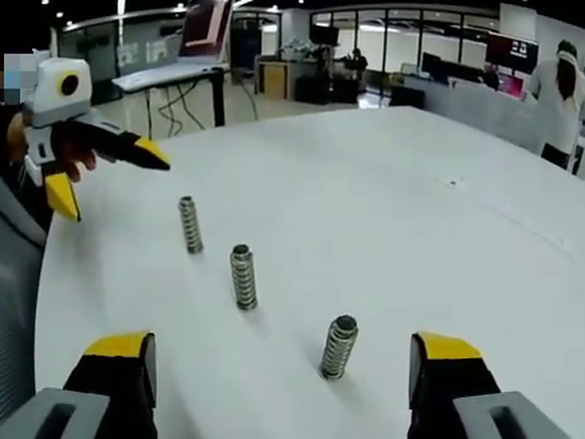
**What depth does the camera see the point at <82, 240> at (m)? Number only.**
0.273

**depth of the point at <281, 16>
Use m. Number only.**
4.967

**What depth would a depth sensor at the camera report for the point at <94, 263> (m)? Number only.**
0.242

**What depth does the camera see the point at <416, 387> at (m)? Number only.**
0.064

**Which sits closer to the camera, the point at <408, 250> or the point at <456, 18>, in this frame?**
point at <408, 250>

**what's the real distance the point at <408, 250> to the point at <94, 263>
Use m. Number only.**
0.330

